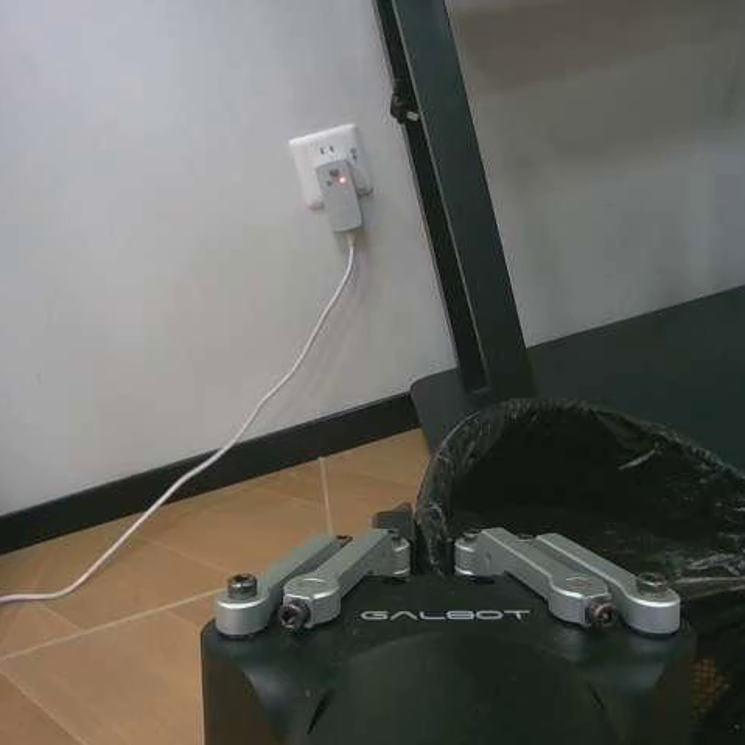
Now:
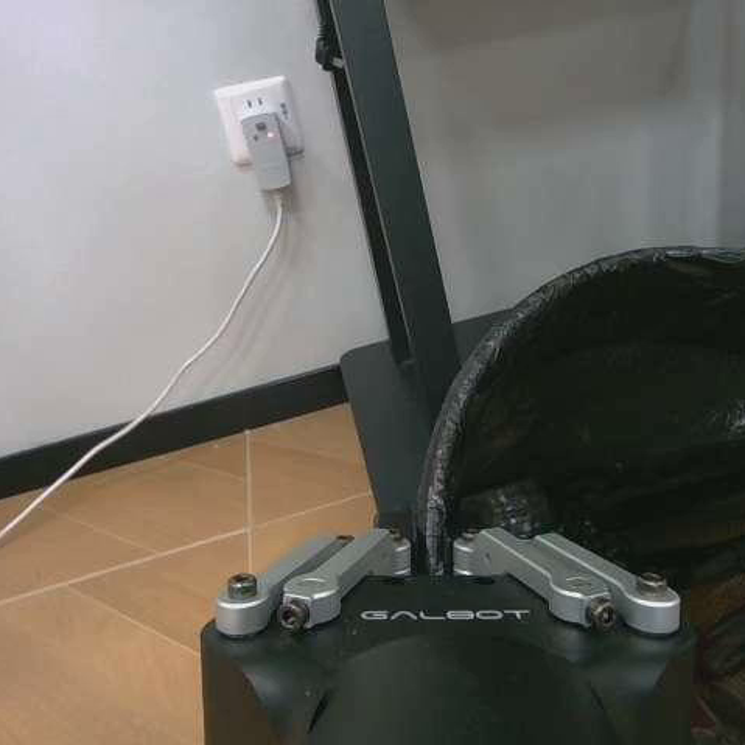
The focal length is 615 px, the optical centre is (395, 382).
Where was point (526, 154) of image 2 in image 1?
[588, 184]
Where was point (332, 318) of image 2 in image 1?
[401, 348]
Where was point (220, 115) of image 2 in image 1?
[294, 163]
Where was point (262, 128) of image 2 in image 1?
[335, 174]
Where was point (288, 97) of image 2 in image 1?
[357, 142]
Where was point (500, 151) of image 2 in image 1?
[562, 182]
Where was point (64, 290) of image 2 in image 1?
[154, 330]
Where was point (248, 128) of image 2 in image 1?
[322, 174]
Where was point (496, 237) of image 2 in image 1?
[560, 264]
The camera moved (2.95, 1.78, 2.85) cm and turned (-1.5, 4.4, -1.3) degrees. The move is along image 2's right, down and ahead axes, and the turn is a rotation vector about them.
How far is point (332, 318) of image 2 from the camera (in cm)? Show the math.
Match in image 1: (401, 348)
Lens distortion: small
With the camera's turn undone = (401, 348) rotated by (1.5, -4.4, 1.3) degrees = (355, 331)
Shift in x = 355 - 332 = 23 px
Pixels from centre = 355 - 395 = -40 px
Depth = (focal length * move right - pixels from centre * move ahead) / shift = (615 * 2.95 - (-40) * 2.85) / 23 = (1814.25 - (-114)) / 23 = 1928.25 / 23 = 83.8 cm
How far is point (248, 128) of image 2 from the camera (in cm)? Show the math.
Match in image 1: (322, 174)
Lens distortion: small
With the camera's turn undone = (322, 174) rotated by (1.5, -4.4, 1.3) degrees = (278, 151)
Shift in x = 278 - 248 = 30 px
Pixels from centre = 278 - 395 = -117 px
Depth = (focal length * move right - pixels from centre * move ahead) / shift = (615 * 2.95 - (-117) * 2.85) / 30 = (1814.25 - (-333.45)) / 30 = 2147.7 / 30 = 71.6 cm
